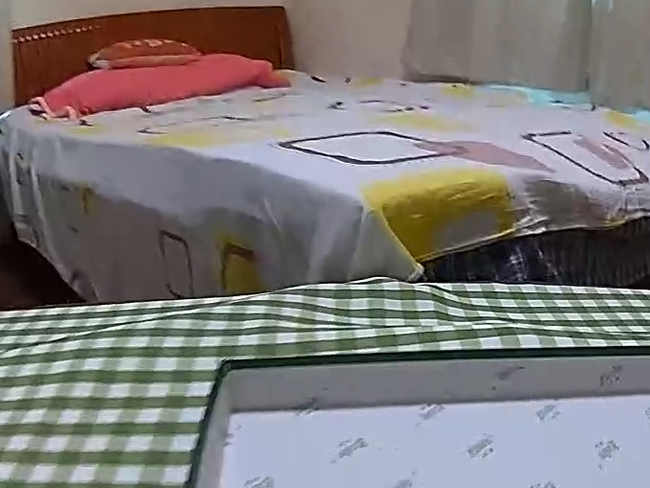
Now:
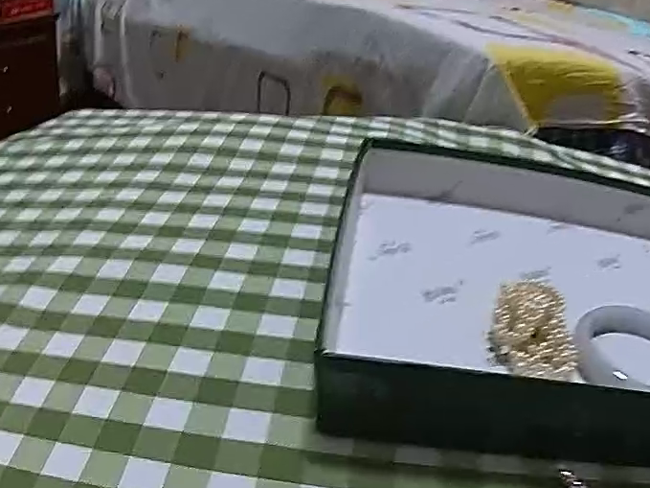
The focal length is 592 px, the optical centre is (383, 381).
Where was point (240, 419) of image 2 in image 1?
out of view
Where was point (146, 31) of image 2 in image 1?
[55, 185]
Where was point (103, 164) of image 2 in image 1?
out of view
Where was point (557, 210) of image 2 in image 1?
[427, 394]
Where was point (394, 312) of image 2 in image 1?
out of view
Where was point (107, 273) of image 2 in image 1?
out of view
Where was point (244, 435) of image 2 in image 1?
out of view
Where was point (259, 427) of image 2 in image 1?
out of view
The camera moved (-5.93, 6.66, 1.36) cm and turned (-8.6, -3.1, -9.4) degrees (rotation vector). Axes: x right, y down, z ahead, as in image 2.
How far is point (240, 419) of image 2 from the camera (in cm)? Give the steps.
Same point in image 1: out of view, so can't triangulate
Estimated depth ≈ 19.8 cm
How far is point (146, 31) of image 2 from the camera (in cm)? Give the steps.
Same point in image 1: (55, 185)
Lens distortion: too large to triangulate
Estimated depth ≈ 115.6 cm
